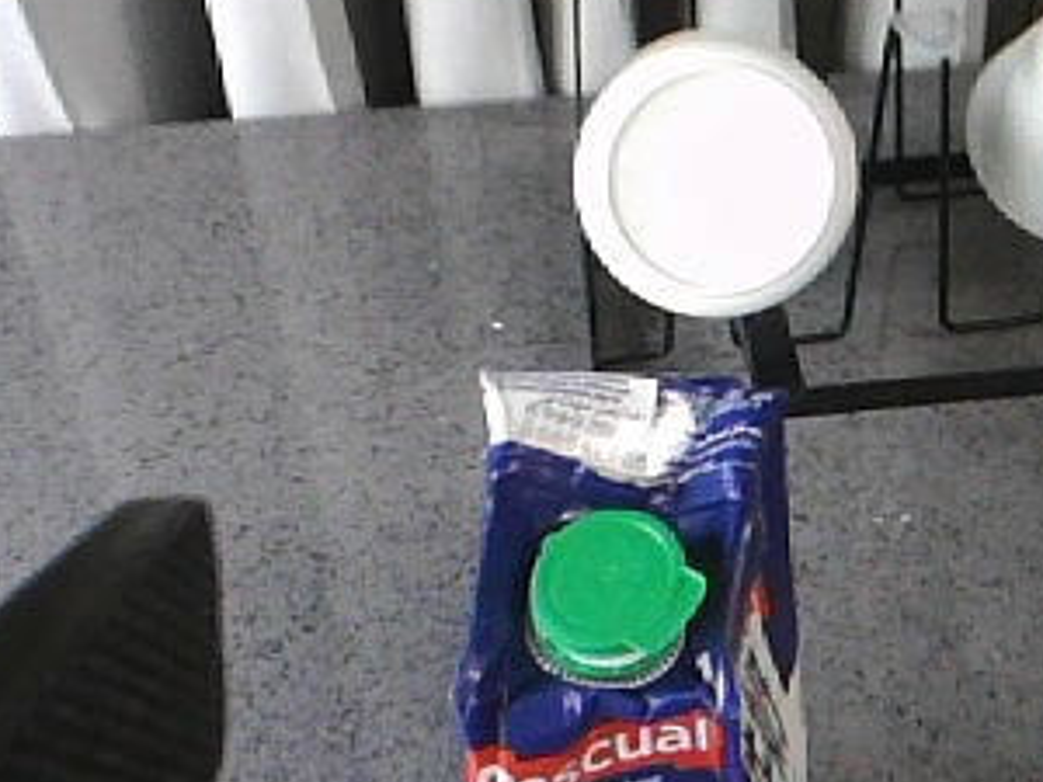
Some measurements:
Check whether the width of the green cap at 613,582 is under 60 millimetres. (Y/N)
Y.
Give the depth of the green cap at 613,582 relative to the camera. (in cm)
33.3 centimetres, roughly.
